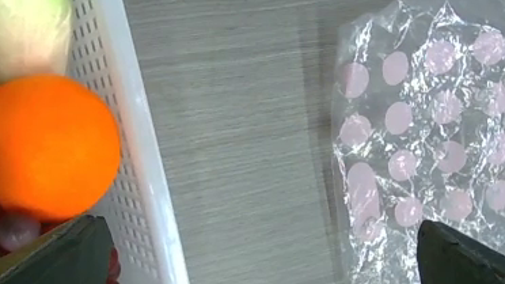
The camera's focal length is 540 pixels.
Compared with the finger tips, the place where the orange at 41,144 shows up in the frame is higher.
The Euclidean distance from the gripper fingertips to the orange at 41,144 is 150 mm.
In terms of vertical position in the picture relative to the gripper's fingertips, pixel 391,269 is further down.
